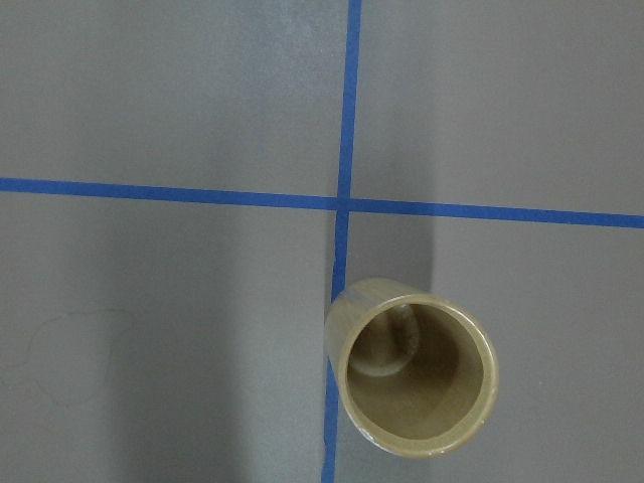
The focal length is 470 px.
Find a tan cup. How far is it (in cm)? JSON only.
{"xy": [415, 364], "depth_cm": 34.4}
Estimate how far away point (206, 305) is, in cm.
35.4
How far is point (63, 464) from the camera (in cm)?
34.7
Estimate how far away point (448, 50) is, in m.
0.365
